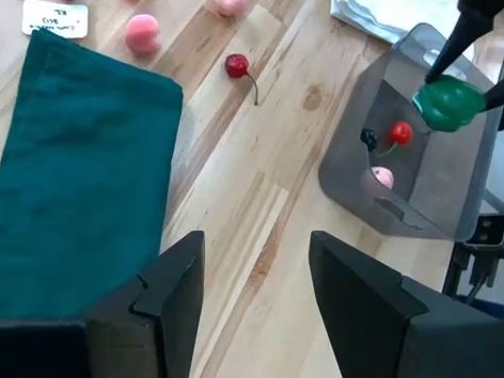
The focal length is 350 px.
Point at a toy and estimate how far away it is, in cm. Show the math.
Position in the image: (142, 31)
Endpoints: (125, 36), (157, 34)
Size in the image = sqrt((157 - 125)**2 + (36 - 34)**2) = 32 px
Physical size ~ 2.8 cm
Distance = focal length * physical size / size in the image = 350 * 2.8 / 32 = 30.6 cm
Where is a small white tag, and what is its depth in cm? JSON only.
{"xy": [62, 18], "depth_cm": 29.4}
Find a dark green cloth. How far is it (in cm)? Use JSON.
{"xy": [76, 216], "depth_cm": 26.0}
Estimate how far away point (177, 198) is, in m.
0.31
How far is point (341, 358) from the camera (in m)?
0.09
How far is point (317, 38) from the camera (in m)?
0.41
